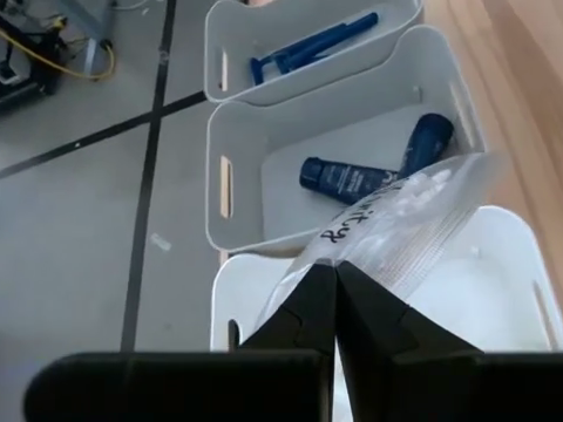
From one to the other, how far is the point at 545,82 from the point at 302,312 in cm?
32.2

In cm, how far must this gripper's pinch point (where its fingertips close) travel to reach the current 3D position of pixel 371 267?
1.2

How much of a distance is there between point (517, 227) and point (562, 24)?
22.6 cm

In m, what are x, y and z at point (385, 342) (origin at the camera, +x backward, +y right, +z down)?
(-0.061, 0.017, 0.022)

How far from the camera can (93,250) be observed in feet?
5.671

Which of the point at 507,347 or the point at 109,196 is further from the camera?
the point at 109,196

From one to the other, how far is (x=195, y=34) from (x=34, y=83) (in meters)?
1.095

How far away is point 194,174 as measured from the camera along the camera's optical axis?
1623 millimetres

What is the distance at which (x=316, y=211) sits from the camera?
33.6 centimetres

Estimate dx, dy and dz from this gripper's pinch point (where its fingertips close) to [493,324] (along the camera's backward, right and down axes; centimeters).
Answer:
(-13.4, 12.5, 5.5)

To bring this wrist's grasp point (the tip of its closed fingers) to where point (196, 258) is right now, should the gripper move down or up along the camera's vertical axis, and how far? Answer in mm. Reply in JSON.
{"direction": "down", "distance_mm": 159}

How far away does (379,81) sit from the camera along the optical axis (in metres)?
0.308

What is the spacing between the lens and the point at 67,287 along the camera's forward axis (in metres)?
1.709

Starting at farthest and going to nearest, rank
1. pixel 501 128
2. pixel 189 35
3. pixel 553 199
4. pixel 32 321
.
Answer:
pixel 189 35 > pixel 32 321 > pixel 501 128 > pixel 553 199

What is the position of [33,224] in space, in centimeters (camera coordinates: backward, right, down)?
(-201.1, -128.0, 7.0)

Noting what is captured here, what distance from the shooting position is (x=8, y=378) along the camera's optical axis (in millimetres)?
1663

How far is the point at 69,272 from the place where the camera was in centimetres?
174.6

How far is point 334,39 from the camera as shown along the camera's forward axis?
0.392m

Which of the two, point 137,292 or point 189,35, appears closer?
point 137,292

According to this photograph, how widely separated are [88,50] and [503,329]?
2710mm

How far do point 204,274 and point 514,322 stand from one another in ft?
4.088

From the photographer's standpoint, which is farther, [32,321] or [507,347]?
[32,321]

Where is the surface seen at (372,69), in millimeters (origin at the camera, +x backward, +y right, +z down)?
(-298, 72, -112)

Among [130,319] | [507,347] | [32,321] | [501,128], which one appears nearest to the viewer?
[507,347]

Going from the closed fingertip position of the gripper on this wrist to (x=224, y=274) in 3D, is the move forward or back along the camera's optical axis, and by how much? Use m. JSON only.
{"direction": "forward", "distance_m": 0.154}

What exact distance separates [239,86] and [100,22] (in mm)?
2461

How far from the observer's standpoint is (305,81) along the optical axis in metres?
0.311
